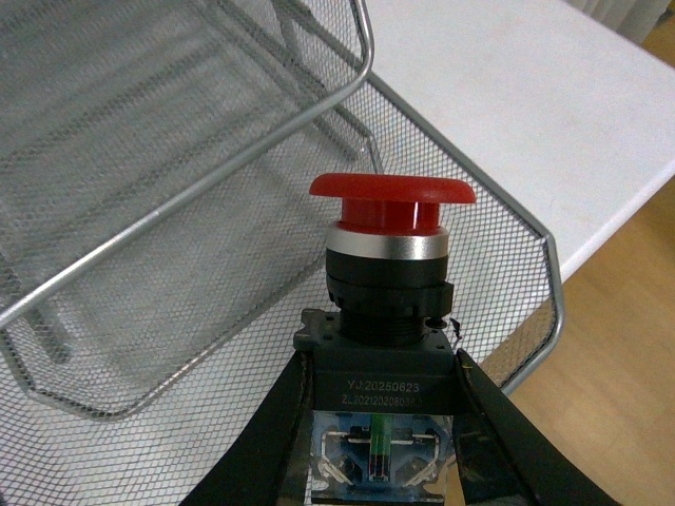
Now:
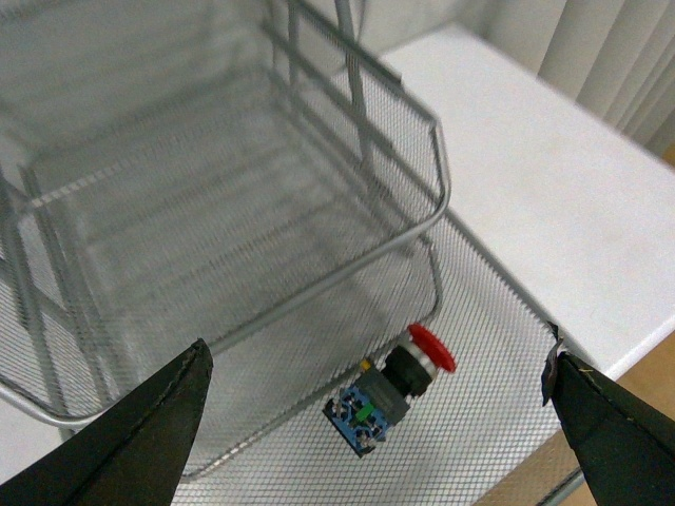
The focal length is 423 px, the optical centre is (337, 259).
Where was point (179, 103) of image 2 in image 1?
[66, 1]
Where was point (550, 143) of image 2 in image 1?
[502, 26]
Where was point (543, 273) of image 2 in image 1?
[500, 165]
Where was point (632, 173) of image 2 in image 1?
[590, 51]
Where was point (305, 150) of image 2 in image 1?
[229, 53]
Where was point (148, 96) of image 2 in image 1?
out of view
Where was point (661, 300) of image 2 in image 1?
[622, 182]
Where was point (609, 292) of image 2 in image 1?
[569, 179]
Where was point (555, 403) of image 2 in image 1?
on the gripper
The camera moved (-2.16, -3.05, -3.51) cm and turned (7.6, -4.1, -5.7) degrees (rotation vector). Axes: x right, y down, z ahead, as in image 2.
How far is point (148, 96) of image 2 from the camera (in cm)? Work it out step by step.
Same point in image 1: out of view, so can't triangulate
Depth ≈ 42.3 cm
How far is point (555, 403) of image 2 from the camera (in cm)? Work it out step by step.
Same point in image 1: it moves with the camera, so can't triangulate
Depth ≈ 9.8 cm
